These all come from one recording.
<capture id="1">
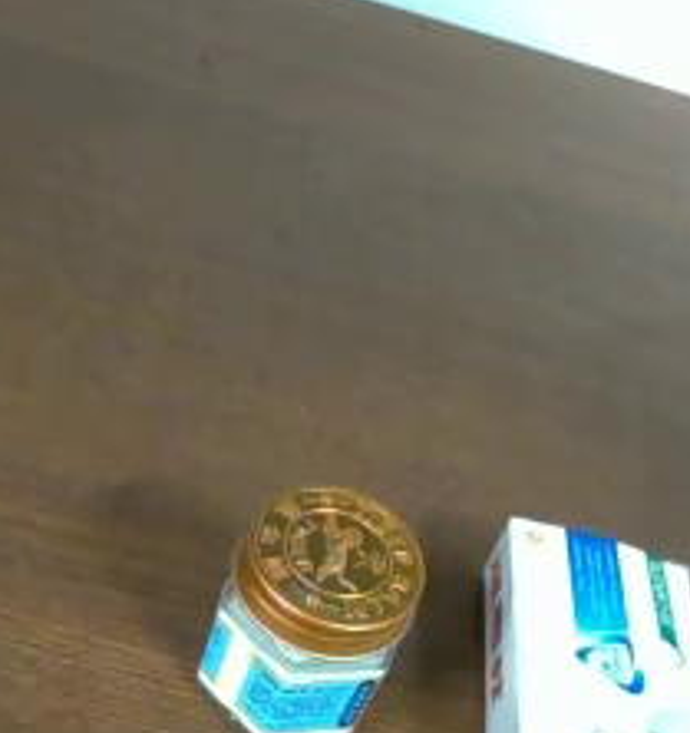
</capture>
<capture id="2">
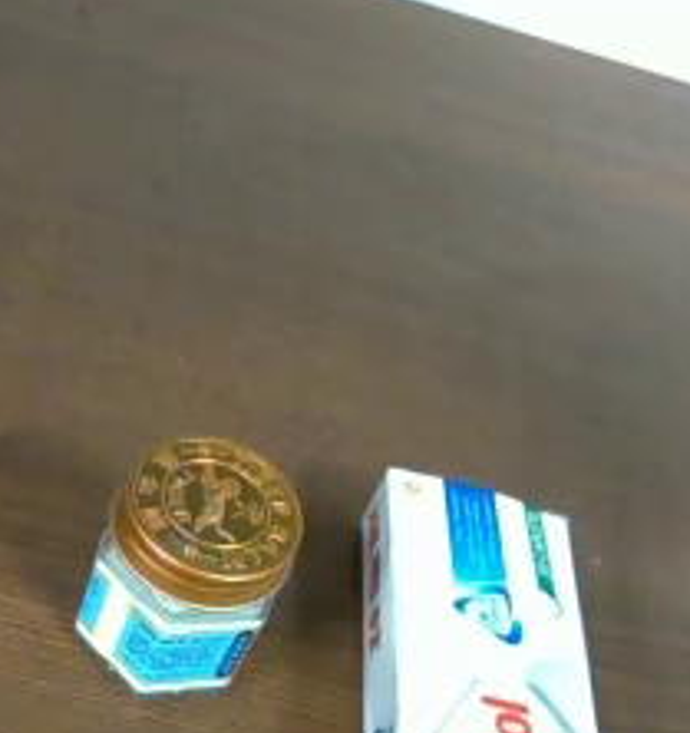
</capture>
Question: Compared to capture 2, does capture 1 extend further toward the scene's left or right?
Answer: left

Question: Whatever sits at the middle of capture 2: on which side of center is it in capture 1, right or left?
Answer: right

